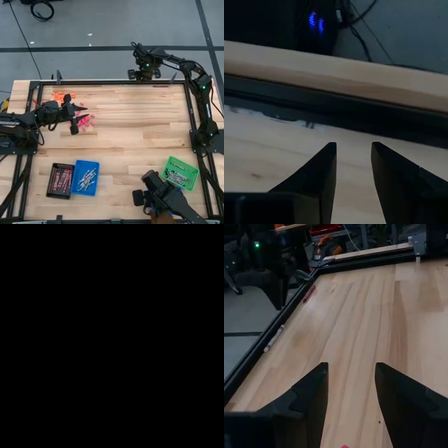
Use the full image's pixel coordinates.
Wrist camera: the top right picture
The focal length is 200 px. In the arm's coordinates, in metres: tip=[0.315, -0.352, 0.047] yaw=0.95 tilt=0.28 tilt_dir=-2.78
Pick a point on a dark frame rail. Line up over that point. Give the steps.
Dark frame rail: at (323, 103)
Going straight down, the gripper lands at: (361, 136)
Offset right in the image ≈ -0.027 m
Offset up in the image ≈ 0.020 m
Image right, in the arm's axes = (cos(yaw), sin(yaw)) = (cos(0.95), sin(0.95)) = (0.582, 0.813)
Image up, in the arm's axes = (-sin(yaw), cos(yaw)) = (-0.813, 0.582)
Move = offset right * image right + offset up * image up = -0.027 * (0.582, 0.813) + 0.020 * (-0.813, 0.582) = (-0.032, -0.010) m
Target = tip + move = (0.315, -0.352) + (-0.032, -0.010) = (0.283, -0.362) m
Length of the move = sqrt((-0.032)^2 + (-0.010)^2) = 0.034 m
Lined up before moving (within 0.02 m)? 0.034 >= 0.02, so no
